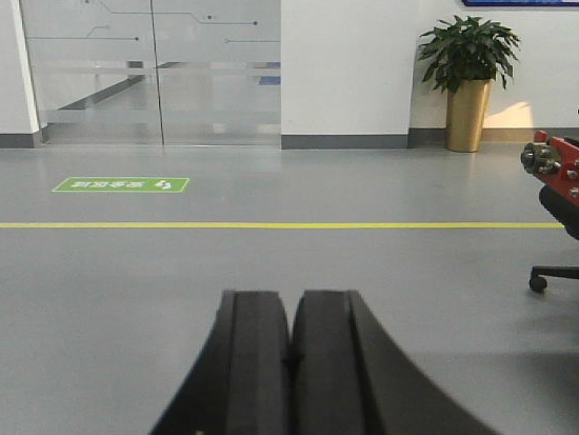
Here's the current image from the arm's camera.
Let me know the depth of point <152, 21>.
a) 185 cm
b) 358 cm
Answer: b) 358 cm
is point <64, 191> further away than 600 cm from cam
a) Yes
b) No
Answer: b) No
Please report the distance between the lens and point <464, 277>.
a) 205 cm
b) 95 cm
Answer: a) 205 cm
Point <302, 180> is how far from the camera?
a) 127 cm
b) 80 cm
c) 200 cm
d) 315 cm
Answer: d) 315 cm
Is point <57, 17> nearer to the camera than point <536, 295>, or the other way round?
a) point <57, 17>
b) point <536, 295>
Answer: b) point <536, 295>
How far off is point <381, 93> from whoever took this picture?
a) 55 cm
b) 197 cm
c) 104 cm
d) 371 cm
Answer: d) 371 cm
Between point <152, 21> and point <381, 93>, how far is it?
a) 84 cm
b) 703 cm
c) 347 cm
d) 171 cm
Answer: d) 171 cm
